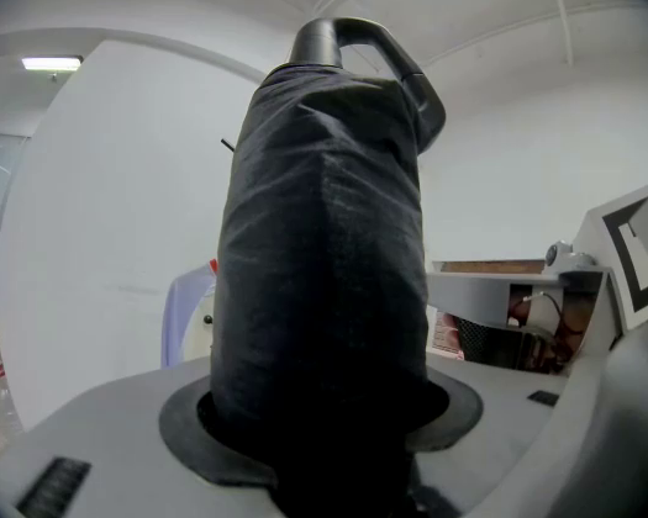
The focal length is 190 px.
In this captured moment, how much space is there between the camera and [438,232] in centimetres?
146.4

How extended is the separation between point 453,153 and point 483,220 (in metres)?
0.758

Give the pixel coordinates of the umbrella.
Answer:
[325,295]

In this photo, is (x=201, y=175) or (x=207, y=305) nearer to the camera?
(x=207, y=305)

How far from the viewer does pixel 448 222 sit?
56.21 inches

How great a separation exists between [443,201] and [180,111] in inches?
77.33

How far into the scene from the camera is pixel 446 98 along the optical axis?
1.566m

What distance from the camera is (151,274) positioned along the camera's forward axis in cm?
55.0

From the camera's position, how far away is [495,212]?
117.3 centimetres

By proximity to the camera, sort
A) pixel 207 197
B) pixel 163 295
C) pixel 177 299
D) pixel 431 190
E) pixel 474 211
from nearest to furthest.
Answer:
1. pixel 177 299
2. pixel 163 295
3. pixel 207 197
4. pixel 474 211
5. pixel 431 190

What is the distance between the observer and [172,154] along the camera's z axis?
576 mm

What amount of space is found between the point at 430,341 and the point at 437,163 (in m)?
1.721

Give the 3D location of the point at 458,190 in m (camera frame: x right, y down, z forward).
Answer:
(1.216, -0.610, 1.404)

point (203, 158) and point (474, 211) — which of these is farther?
point (474, 211)

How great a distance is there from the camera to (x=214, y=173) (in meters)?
0.679

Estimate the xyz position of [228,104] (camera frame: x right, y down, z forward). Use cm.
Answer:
(-47.4, -76.6, 69.5)

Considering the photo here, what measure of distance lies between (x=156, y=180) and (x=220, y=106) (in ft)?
1.567

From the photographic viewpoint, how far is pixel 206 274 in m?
0.413
